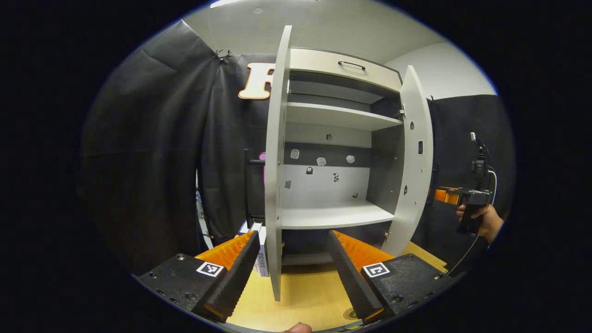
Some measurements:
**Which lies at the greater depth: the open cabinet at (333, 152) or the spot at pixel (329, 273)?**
The open cabinet at (333, 152)

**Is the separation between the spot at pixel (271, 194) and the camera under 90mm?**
No

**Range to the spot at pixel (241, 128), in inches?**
28.1in

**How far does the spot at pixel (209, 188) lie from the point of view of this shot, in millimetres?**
695mm

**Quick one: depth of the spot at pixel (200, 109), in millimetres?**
565mm

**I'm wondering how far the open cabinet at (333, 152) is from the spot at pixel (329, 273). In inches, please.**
26.1in

